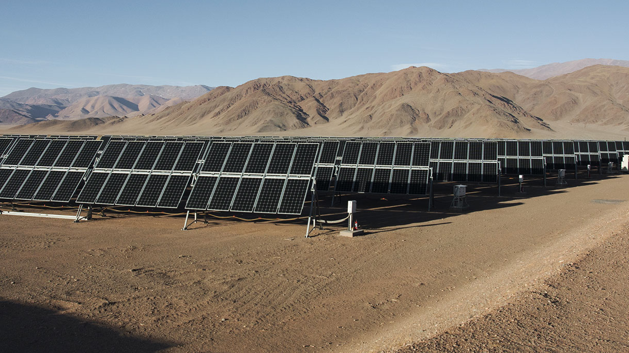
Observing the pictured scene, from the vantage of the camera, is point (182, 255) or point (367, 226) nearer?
point (182, 255)

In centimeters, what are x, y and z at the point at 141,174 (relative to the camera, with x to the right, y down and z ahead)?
(-595, -6, 1774)

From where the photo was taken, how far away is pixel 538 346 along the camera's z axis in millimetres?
6715

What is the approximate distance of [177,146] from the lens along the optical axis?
18589 millimetres

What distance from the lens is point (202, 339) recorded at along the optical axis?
8162 millimetres

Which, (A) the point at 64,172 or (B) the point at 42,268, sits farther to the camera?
(A) the point at 64,172

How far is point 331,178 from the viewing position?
787 inches

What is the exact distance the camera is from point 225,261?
12473 millimetres

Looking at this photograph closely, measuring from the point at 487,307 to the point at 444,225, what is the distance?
9.08m

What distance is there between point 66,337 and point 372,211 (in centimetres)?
1330

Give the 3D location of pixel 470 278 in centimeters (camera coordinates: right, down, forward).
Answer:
(323, 213, 1121)

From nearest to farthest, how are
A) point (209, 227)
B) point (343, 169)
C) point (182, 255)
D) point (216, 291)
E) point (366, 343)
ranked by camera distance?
point (366, 343), point (216, 291), point (182, 255), point (209, 227), point (343, 169)

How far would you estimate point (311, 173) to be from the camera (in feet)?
52.4

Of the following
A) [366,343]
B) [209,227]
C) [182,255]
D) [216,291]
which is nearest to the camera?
[366,343]

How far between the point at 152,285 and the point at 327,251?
4.70 metres

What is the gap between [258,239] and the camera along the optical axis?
14916mm

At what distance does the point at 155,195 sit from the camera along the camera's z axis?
16.9 metres

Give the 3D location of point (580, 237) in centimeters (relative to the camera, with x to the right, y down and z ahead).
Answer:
(707, 162, 1446)

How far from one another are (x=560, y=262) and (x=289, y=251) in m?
6.18

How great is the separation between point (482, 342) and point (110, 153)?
51.7 feet

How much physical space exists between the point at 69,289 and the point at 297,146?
891 cm

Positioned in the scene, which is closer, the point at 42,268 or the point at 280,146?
the point at 42,268

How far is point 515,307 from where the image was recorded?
811cm
